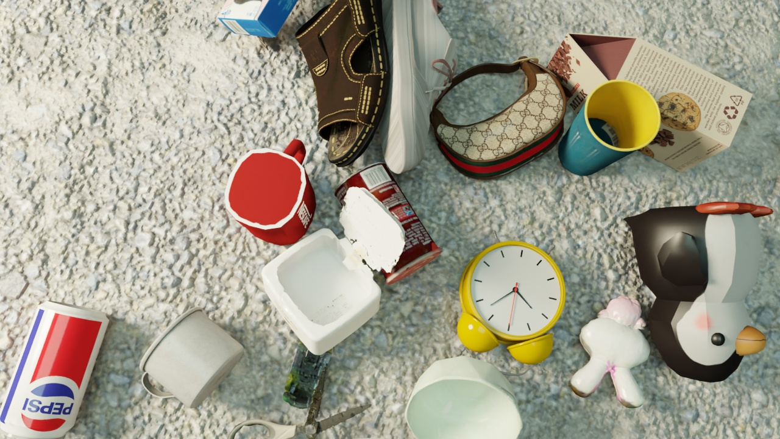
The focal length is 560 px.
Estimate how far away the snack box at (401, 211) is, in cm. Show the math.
Edge pixels: (357, 172), (416, 270)
True size ≈ 12.9 cm
Size in pixels = √((416 − 357)² + (270 − 172)²) = 114 px
Depth = focal length × true size ÷ size in pixels = 560 × 12.9 ÷ 114 = 63.4 cm
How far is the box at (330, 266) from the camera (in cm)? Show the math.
Edge pixels: (285, 321), (397, 220)
True size ≈ 15.7 cm
Size in pixels = √((397 − 285)² + (321 − 220)²) = 151 px
Depth = focal length × true size ÷ size in pixels = 560 × 15.7 ÷ 151 = 58.2 cm
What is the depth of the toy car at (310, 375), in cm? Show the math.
Edge pixels: (313, 353), (295, 407)
True size ≈ 6.2 cm
Size in pixels = √((313 − 295)² + (407 − 353)²) = 57 px
Depth = focal length × true size ÷ size in pixels = 560 × 6.2 ÷ 57 = 60.9 cm
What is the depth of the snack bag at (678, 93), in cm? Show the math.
Edge pixels: (554, 53), (731, 141)
True size ≈ 23.0 cm
Size in pixels = √((731 − 554)² + (141 − 53)²) = 198 px
Depth = focal length × true size ÷ size in pixels = 560 × 23.0 ÷ 198 = 65.1 cm
